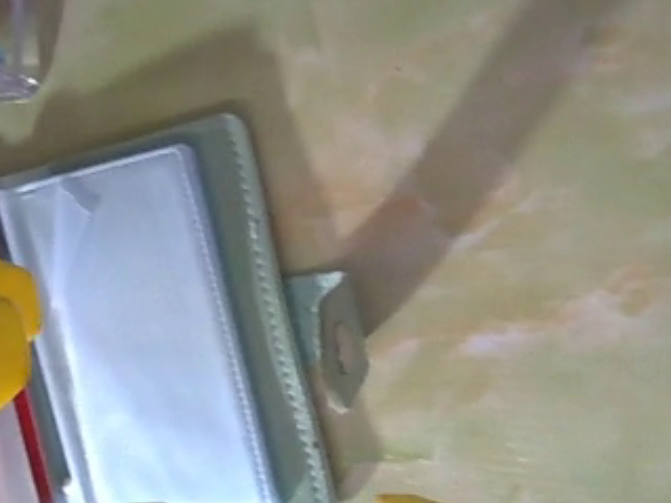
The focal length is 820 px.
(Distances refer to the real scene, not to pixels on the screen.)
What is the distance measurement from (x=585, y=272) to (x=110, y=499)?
0.137 meters

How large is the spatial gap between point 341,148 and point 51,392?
106 millimetres

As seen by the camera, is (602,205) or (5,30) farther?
(5,30)

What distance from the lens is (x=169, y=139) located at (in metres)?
0.199

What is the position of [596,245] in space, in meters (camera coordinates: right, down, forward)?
(0.053, -0.001, 0.173)

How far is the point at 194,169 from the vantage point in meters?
0.195

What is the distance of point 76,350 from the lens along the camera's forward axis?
0.214m

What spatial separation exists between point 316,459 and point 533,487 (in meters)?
0.050

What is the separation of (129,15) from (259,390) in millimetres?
98

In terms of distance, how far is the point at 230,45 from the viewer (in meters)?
0.191

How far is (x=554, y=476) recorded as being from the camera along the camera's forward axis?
186 mm

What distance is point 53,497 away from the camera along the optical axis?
22.5 cm

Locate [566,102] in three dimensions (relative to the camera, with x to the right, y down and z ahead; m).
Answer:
(0.046, -0.030, 0.170)

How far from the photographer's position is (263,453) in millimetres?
199

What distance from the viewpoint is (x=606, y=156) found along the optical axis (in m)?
0.169

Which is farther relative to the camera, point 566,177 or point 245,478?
point 245,478

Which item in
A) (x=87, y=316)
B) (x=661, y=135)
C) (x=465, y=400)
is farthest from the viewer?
(x=87, y=316)

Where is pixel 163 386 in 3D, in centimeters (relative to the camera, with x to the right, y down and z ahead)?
(-4.4, 3.4, 20.7)

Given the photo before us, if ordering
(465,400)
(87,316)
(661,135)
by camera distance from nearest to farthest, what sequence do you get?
(661,135) < (465,400) < (87,316)

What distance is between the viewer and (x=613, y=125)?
16.8 centimetres

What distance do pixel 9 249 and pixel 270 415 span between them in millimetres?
85

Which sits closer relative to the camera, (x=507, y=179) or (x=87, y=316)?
(x=507, y=179)

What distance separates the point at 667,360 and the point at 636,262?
0.021 m
